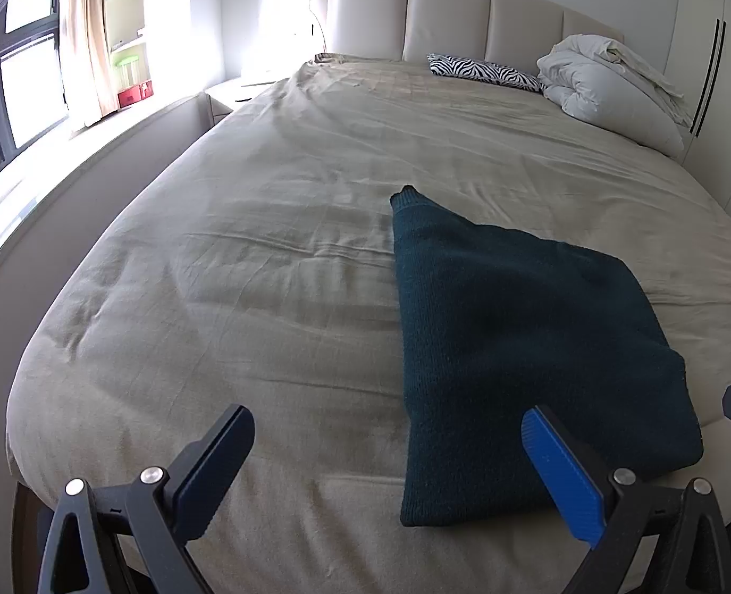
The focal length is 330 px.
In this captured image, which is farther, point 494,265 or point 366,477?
point 494,265

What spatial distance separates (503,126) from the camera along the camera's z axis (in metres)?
0.664

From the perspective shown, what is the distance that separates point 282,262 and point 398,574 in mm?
253

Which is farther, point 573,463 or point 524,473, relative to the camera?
point 524,473

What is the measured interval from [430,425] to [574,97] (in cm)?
146.4

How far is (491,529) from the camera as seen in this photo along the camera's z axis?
0.449ft

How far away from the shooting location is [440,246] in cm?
24.4

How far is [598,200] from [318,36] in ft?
6.264

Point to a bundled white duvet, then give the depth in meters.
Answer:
[614, 86], 0.790 meters

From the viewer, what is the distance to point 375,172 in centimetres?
41.7

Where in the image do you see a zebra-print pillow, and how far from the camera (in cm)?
(484, 72), 126.4 cm

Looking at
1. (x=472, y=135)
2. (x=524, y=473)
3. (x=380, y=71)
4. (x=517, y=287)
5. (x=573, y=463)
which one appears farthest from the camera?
(x=380, y=71)

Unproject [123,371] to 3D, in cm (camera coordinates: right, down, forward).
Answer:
(-19.0, 5.5, 19.9)

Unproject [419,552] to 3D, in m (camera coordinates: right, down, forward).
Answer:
(0.026, 0.133, 0.131)

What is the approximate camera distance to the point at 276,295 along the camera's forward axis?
0.839 ft

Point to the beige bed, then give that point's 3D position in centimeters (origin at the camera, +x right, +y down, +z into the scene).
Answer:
[258,272], at (-9.3, -2.2, 27.5)

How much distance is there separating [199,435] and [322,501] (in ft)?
0.285

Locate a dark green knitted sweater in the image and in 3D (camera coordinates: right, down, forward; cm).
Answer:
[513,336], at (9.4, 2.4, 19.1)

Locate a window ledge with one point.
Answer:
(67, 155)

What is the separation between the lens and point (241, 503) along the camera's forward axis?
14.6 centimetres

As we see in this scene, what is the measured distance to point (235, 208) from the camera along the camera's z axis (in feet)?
1.148

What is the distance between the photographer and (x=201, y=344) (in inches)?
8.65
